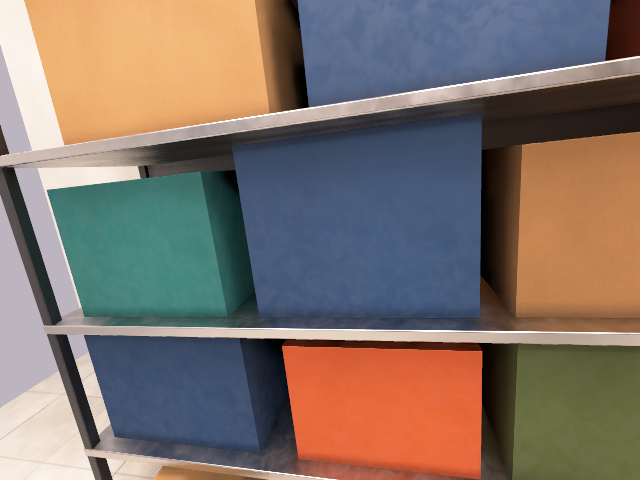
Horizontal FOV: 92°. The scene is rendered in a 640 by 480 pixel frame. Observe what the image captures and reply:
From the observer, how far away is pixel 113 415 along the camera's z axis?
1.056 meters

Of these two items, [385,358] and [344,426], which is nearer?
[385,358]

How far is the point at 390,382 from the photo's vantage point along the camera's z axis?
0.797 meters

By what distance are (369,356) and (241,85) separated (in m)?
0.725

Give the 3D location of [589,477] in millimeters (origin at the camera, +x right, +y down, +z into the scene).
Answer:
(655, 577, 752)

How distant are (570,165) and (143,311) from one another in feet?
3.686

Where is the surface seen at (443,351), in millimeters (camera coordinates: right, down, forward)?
(298, 269, 747)

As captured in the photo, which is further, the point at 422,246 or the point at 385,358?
the point at 385,358

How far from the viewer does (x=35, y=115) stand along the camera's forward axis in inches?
59.82

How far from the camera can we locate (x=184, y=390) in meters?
0.960

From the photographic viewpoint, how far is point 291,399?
2.875 ft

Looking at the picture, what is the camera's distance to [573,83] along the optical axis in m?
0.530

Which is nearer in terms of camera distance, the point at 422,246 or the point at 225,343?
the point at 422,246

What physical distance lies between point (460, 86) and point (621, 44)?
41.2 centimetres

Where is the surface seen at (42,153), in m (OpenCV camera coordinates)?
(-0.711, -0.222, 0.792)

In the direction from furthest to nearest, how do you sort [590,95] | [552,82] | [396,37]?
[590,95] > [396,37] > [552,82]

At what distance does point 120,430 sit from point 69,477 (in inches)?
23.21

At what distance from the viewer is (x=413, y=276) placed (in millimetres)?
723

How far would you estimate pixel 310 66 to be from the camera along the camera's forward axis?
0.656 metres

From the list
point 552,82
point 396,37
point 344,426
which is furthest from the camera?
point 344,426

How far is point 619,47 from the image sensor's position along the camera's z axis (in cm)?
65.8

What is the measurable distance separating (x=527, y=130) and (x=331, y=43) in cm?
76.5

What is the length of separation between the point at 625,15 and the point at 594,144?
0.989 ft
